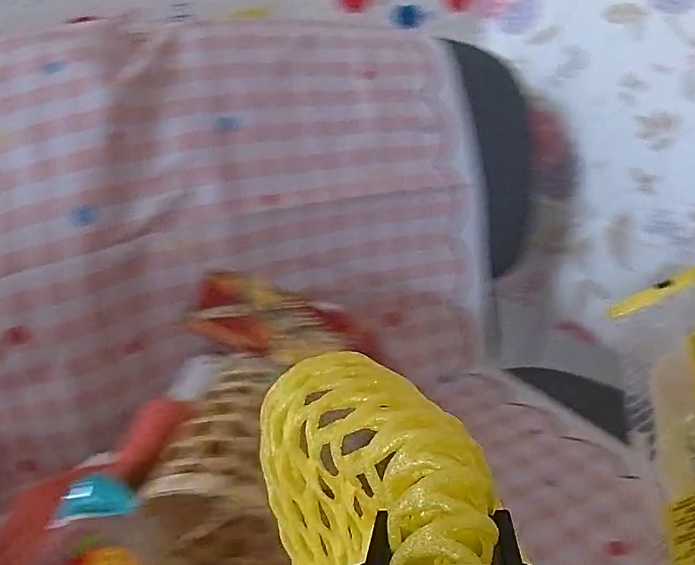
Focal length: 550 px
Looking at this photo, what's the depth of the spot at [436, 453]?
approx. 0.109 meters
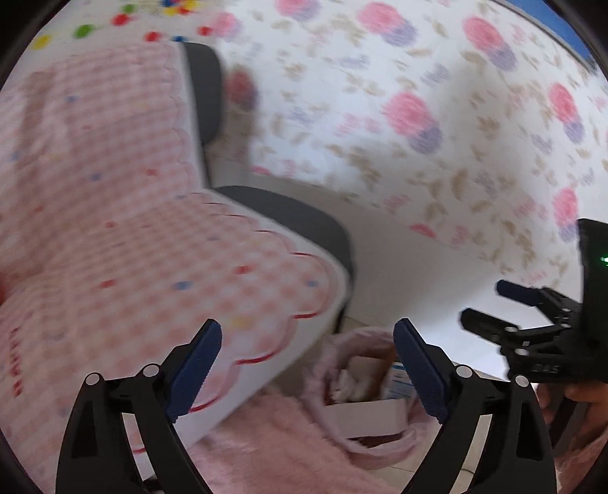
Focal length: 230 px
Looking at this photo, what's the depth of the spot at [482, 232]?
approx. 0.471 meters
